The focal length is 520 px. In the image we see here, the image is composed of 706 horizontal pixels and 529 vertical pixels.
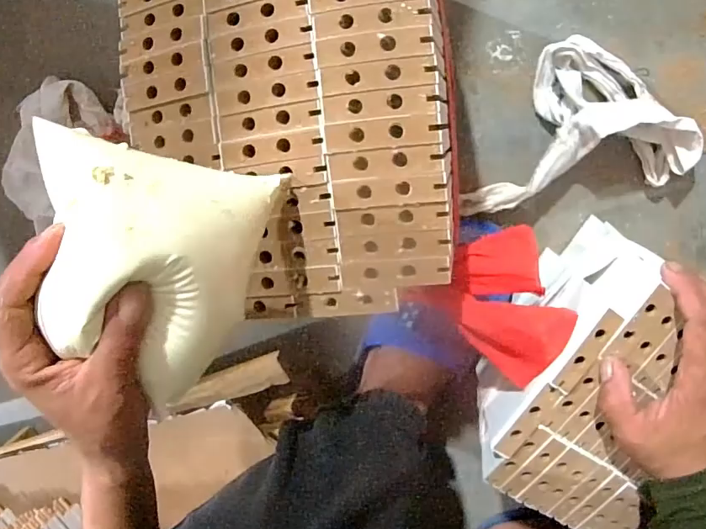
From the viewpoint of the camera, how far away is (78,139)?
0.181 meters

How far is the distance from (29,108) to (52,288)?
367 mm

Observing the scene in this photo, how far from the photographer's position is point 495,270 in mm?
317

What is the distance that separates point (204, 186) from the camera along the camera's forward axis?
0.218 metres

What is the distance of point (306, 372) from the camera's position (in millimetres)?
496

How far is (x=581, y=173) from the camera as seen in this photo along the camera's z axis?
41.9 cm

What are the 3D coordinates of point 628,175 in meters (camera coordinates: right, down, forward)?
(0.242, -0.083, 0.409)

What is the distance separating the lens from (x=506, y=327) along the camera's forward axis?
30.6 cm

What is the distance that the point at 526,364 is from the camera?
0.309 metres

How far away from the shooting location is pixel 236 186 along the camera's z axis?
0.769 feet

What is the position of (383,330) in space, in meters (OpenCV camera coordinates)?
(0.027, 0.059, 0.457)

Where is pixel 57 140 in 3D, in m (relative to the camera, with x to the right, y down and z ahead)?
(-0.120, -0.051, 0.180)

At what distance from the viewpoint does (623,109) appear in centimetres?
36.0
